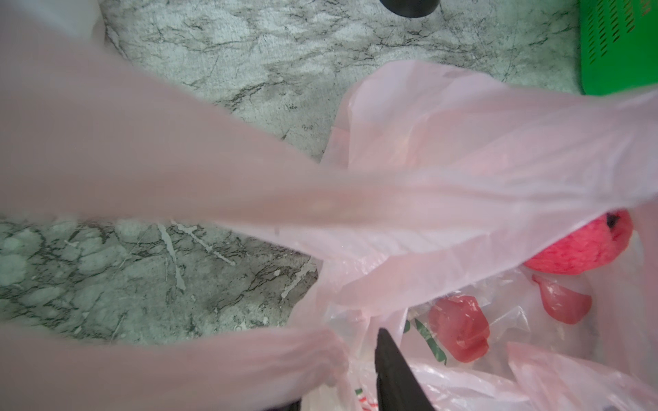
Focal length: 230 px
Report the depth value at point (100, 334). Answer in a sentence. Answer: Looking through the camera, point (100, 334) is about 164 mm away.
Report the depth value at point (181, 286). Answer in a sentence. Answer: Looking through the camera, point (181, 286) is about 175 mm away.
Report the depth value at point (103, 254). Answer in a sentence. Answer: Looking through the camera, point (103, 254) is about 174 mm away.
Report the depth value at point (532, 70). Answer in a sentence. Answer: Looking through the camera, point (532, 70) is about 256 mm away.
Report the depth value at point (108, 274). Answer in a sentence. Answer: Looking through the camera, point (108, 274) is about 172 mm away.
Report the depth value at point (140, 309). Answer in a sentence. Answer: Looking through the camera, point (140, 309) is about 170 mm away.
